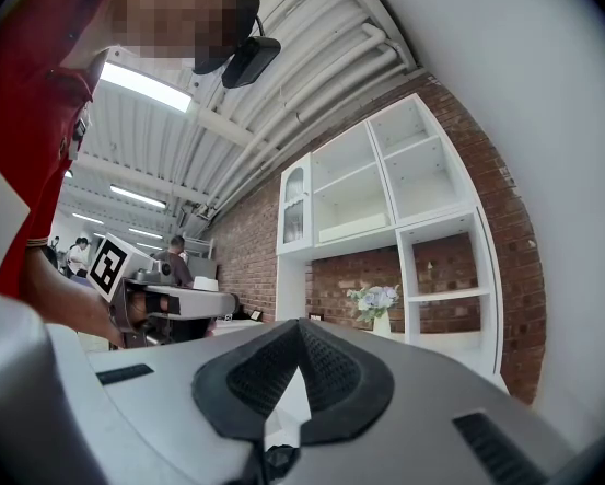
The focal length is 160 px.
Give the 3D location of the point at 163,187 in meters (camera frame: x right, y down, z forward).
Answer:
(-2.957, -1.149, 2.774)

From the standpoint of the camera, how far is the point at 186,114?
1.33 m

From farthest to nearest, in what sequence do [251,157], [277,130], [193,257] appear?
1. [193,257]
2. [251,157]
3. [277,130]

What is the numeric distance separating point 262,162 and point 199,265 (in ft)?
6.48

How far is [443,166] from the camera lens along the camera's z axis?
639 millimetres

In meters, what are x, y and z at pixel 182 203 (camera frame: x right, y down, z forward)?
(-3.083, -0.994, 3.594)

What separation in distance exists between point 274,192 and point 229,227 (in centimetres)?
139.9

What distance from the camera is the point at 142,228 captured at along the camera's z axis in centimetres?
376.3

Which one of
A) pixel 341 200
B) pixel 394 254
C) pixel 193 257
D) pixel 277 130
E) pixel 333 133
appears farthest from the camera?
pixel 193 257

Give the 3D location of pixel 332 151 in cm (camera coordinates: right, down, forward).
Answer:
(20.0, -60.3, 100.7)

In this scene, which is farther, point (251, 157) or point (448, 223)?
point (251, 157)

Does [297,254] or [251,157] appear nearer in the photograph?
[297,254]

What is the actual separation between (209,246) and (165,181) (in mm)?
1754

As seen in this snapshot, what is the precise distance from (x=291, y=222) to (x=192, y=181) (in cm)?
310.4

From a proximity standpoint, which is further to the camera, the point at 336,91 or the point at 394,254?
the point at 336,91

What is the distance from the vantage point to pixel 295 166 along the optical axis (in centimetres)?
112.6

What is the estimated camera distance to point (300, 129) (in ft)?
5.17

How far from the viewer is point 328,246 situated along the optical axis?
84.5cm

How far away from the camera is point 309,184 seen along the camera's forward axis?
0.97 metres

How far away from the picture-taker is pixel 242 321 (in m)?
1.49

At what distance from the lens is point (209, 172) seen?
8.757 feet

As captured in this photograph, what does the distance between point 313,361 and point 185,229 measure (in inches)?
223.02

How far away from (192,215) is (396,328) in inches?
176.80
